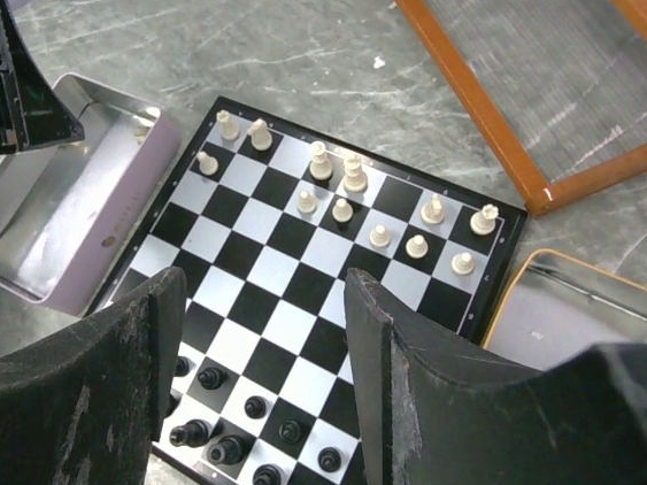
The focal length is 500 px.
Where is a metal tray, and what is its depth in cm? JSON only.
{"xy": [53, 213], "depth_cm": 45.9}
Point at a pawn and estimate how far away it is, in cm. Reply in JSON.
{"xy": [259, 132], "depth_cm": 41.7}
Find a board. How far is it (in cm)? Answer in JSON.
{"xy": [262, 255], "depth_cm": 39.8}
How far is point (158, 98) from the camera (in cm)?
49.0
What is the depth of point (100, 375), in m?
0.081
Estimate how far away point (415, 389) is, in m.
0.068
